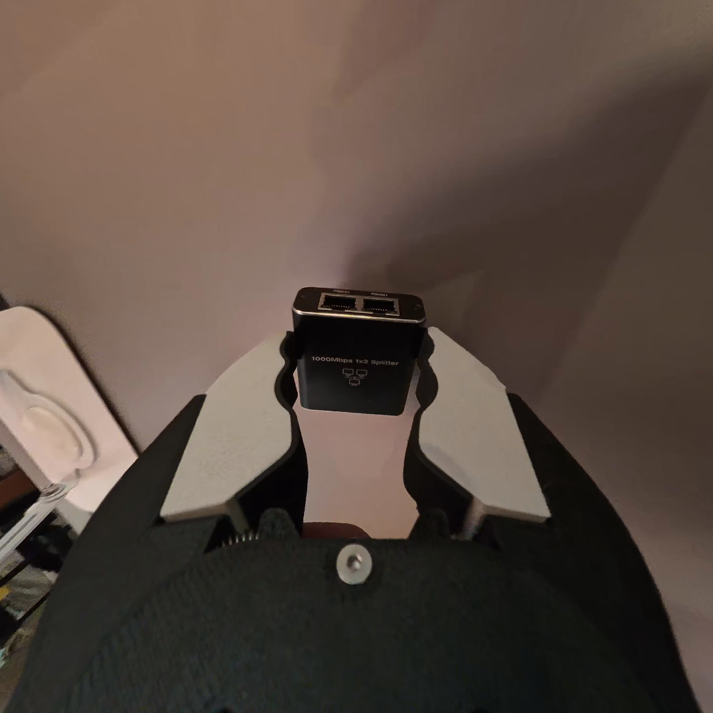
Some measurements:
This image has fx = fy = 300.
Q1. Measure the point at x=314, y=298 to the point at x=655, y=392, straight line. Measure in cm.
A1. approximately 16.1 centimetres

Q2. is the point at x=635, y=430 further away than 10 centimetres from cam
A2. yes

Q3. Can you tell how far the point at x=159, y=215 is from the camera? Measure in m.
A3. approximately 0.168 metres

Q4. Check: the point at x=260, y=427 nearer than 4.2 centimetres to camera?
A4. no

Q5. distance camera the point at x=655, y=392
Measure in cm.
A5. approximately 13.8 centimetres

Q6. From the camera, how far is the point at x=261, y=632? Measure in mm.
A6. approximately 42 millimetres

